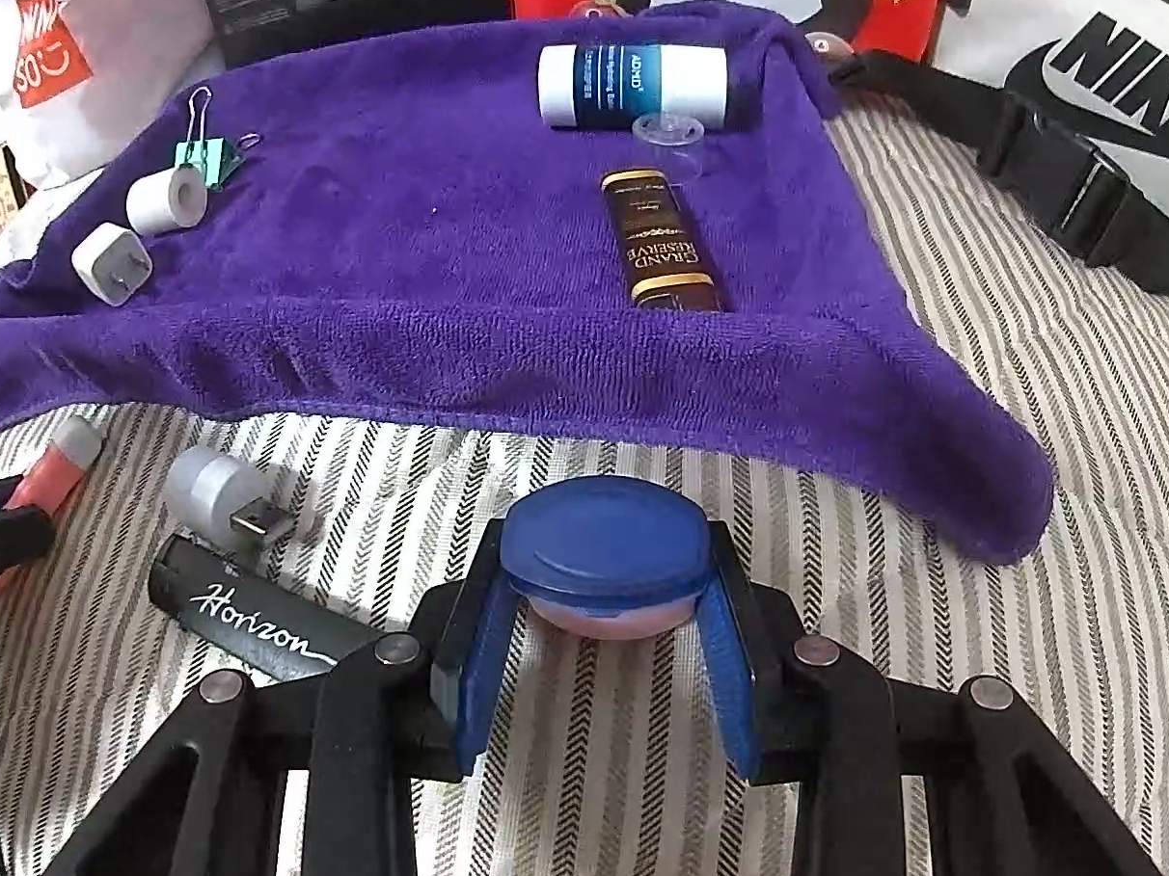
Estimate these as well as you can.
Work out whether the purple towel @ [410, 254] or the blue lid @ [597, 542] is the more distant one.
the purple towel
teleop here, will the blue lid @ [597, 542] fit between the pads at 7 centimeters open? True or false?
true
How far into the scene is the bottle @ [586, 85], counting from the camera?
roughly 21.0 centimeters
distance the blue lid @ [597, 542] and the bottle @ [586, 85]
roughly 18.2 centimeters
